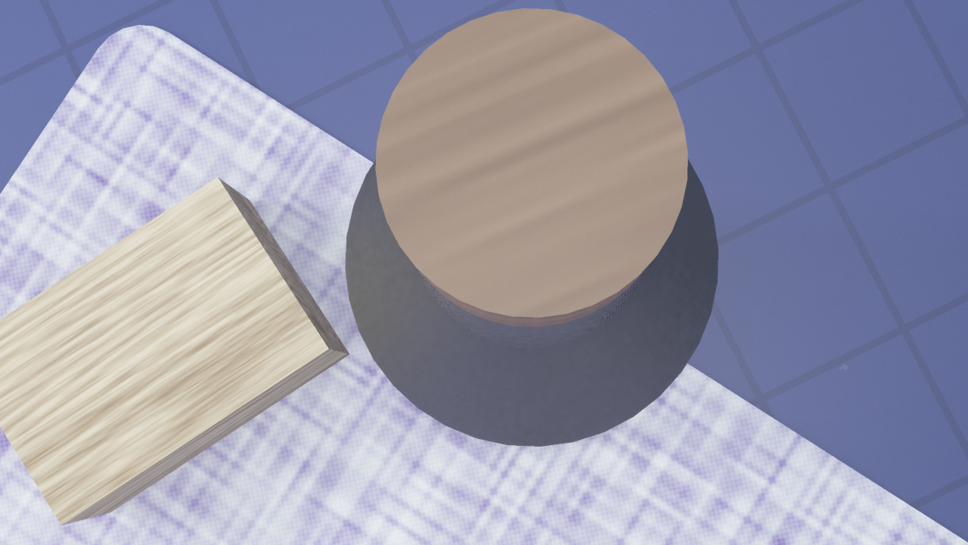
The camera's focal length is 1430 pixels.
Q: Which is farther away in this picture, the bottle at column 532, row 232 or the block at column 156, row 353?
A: The block
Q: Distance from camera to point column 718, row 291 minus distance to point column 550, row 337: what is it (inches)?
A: 7.6 inches
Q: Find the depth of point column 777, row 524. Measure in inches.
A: 14.2 inches
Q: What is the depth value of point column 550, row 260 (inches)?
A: 5.4 inches
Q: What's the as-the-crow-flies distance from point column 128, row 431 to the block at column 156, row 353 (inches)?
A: 0.7 inches
